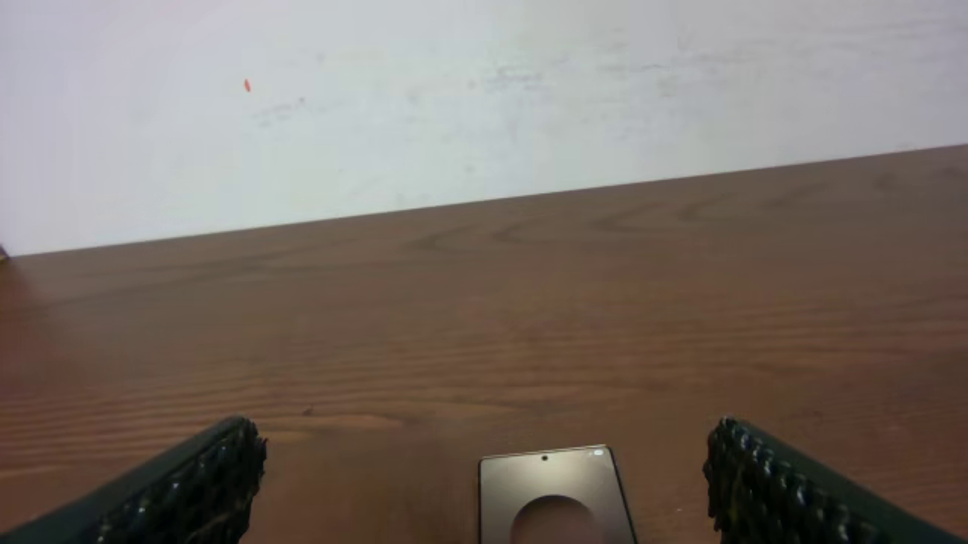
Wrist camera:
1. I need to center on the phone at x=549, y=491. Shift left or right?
right
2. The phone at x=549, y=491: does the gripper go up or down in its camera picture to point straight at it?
down
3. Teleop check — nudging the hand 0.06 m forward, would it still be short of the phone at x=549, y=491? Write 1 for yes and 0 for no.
1
